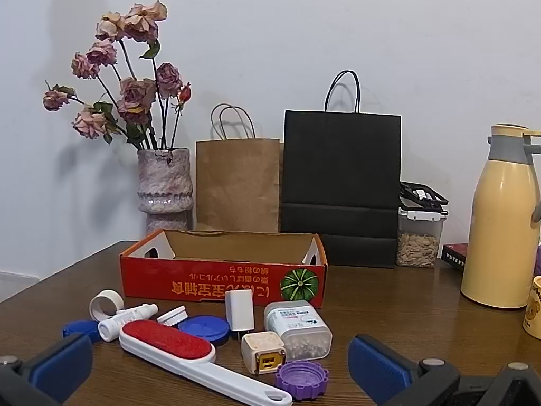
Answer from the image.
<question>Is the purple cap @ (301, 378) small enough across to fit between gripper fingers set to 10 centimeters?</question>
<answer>yes</answer>
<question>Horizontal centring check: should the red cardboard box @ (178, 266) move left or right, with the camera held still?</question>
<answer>right</answer>
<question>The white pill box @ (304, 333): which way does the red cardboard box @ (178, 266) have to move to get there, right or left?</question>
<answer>right</answer>
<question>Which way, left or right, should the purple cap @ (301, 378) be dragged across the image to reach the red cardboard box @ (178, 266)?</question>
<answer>left</answer>
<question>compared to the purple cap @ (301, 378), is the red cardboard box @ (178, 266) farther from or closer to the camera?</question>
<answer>farther</answer>
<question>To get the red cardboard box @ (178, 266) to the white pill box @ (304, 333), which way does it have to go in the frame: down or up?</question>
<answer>down</answer>
